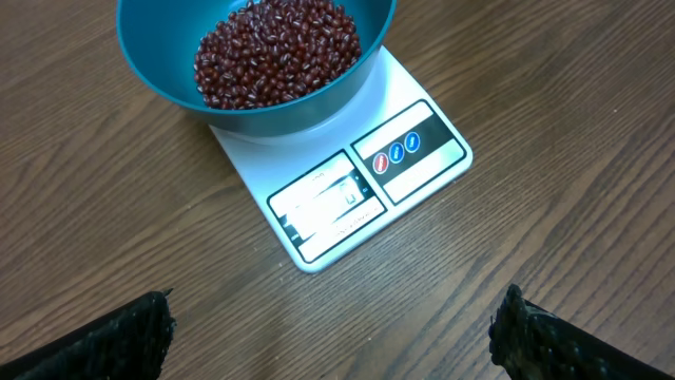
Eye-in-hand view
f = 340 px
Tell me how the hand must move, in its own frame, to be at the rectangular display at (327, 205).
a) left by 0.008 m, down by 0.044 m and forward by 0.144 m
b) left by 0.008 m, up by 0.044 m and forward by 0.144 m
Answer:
a) left by 0.008 m, down by 0.044 m and forward by 0.144 m
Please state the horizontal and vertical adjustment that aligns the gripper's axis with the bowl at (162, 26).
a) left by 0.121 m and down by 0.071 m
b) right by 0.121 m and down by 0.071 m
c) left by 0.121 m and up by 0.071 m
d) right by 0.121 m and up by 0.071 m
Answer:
c) left by 0.121 m and up by 0.071 m
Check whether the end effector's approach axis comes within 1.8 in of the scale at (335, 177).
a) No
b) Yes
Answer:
b) Yes
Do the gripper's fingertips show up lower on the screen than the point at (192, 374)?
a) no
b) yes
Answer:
a) no
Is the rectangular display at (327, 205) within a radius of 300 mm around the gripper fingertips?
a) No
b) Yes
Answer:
b) Yes
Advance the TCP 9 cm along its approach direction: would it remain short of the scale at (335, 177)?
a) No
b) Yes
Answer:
b) Yes
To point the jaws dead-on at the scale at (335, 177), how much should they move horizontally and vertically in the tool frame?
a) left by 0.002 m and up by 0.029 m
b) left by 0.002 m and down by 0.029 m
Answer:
b) left by 0.002 m and down by 0.029 m
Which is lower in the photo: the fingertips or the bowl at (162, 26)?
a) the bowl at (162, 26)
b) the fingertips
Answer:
b) the fingertips
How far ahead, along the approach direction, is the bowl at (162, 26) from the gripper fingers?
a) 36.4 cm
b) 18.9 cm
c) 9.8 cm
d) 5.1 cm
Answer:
b) 18.9 cm
